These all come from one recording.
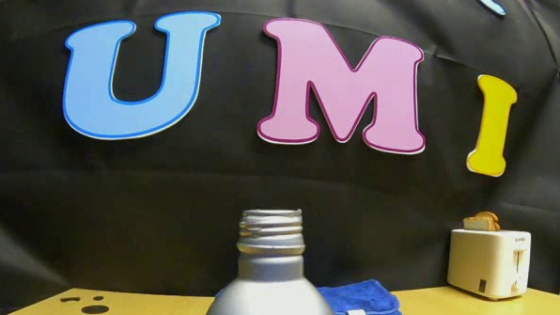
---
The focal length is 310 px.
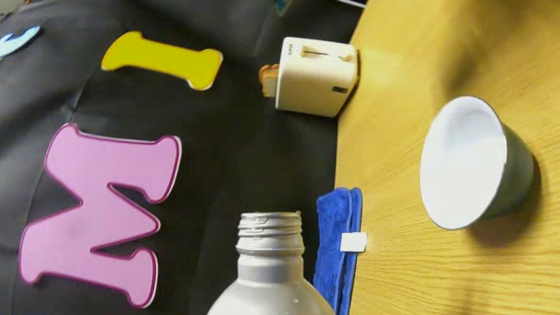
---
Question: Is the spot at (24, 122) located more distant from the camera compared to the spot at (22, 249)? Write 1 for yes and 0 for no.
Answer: 1

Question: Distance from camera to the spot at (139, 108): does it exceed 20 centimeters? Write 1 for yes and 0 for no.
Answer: 1

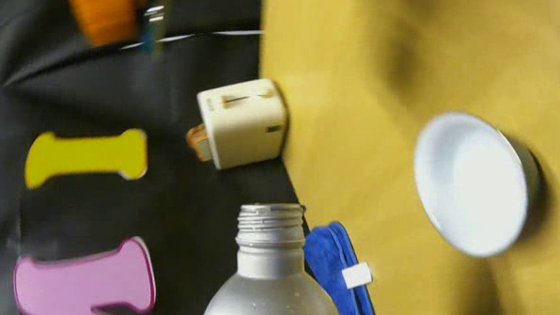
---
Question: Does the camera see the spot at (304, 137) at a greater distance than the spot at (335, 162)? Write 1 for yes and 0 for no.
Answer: 1

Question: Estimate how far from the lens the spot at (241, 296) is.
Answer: Depth: 9.4 centimeters.

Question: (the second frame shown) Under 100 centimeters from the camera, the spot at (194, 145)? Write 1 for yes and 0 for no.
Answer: 1

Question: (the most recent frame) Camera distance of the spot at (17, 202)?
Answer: 45.8 centimeters.

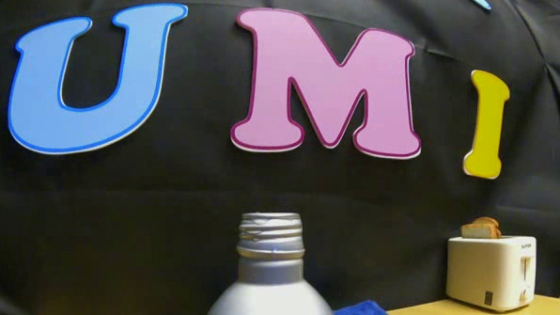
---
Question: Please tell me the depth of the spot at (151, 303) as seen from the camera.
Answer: I'd estimate 36.8 centimeters.

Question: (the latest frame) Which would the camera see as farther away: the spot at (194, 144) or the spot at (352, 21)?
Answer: The spot at (352, 21) is deeper.

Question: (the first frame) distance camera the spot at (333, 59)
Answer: Roughly 51.7 centimeters from the viewpoint.

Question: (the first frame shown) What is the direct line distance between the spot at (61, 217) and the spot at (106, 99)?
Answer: My estimate is 25.2 centimeters.

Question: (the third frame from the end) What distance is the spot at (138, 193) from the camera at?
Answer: Its depth is about 46.7 centimeters.

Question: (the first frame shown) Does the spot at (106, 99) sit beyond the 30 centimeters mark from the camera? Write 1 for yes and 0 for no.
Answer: 1

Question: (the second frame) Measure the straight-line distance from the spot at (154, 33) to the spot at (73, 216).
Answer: 55.2 centimeters

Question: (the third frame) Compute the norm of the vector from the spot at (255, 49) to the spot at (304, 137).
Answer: 35.0 centimeters or so.

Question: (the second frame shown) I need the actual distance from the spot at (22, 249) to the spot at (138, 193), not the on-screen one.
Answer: Close to 26.5 centimeters.

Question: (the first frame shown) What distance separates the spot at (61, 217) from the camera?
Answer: Maybe 42.8 centimeters.

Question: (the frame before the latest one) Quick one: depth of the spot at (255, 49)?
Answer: The depth is 71.9 centimeters.

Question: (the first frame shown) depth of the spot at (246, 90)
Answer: 49.0 centimeters, roughly.

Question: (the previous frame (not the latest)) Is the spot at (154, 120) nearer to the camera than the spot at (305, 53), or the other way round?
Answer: The closer one is the spot at (305, 53).

